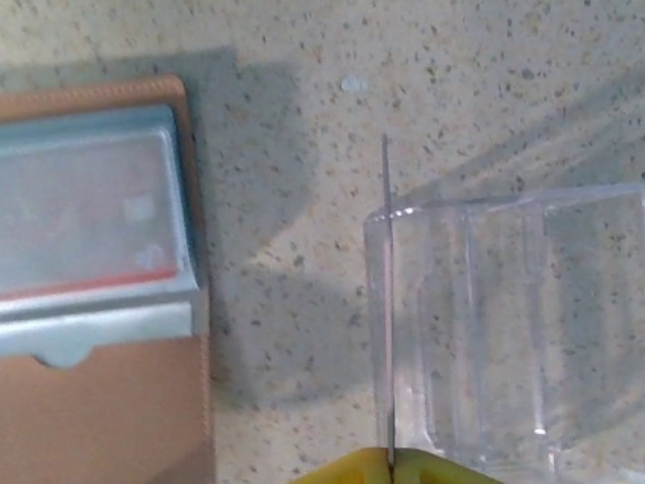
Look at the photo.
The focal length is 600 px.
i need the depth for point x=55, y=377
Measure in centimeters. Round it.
22 cm

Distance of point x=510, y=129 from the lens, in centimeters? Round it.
23 cm

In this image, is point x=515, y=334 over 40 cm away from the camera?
Nope

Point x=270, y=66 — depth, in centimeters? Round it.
24 cm

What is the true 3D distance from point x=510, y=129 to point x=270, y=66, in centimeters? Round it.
10 cm

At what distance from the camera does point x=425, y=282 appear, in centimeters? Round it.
23 cm

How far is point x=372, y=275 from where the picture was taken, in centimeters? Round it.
23 cm

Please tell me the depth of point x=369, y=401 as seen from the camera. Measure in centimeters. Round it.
23 cm

